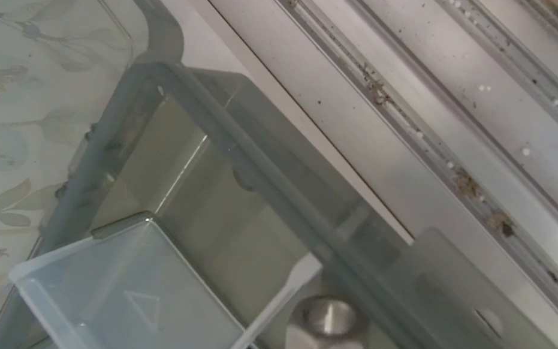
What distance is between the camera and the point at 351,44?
148mm

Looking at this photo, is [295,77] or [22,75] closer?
[295,77]

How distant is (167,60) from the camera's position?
0.102 metres

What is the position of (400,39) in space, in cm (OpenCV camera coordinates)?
(5.1, -5.3, 16.1)

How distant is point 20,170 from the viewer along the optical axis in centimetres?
20.5

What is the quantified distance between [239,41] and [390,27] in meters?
0.063

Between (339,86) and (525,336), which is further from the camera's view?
(339,86)

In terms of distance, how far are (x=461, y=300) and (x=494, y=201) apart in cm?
6.7

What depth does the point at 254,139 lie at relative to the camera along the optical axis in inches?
3.80

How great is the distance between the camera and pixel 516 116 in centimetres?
15.0

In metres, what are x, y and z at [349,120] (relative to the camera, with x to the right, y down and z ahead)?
(0.028, -0.020, 0.153)

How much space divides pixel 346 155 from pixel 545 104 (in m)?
0.079

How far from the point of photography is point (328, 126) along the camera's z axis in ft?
0.514

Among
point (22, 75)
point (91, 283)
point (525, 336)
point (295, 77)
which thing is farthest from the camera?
point (22, 75)

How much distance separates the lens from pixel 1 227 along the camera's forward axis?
0.718ft

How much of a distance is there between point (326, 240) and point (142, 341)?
0.256 ft

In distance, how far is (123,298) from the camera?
0.139 m

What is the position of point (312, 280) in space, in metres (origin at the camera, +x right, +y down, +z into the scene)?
(0.008, 0.021, 0.089)

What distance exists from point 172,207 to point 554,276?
143 millimetres

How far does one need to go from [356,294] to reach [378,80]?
8.5cm

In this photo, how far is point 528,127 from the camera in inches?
5.87

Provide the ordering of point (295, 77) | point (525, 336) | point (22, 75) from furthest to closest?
point (22, 75) → point (295, 77) → point (525, 336)
